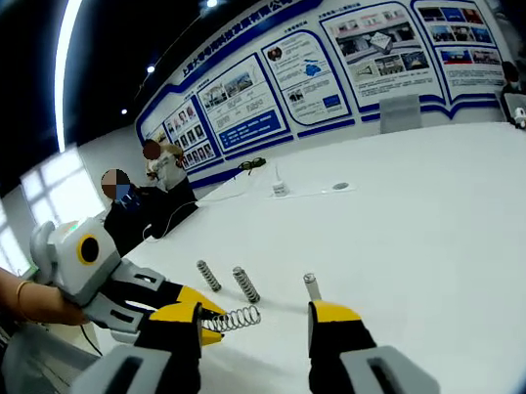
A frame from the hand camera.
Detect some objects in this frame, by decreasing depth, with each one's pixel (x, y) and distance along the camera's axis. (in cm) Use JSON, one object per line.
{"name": "wall poster board", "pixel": [240, 105], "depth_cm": 247.4}
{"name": "wall poster board", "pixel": [312, 93], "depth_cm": 191.2}
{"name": "gray chair", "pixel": [402, 112], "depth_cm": 118.6}
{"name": "black glasses", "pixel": [258, 161], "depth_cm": 115.3}
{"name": "white power adapter", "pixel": [280, 189], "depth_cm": 56.6}

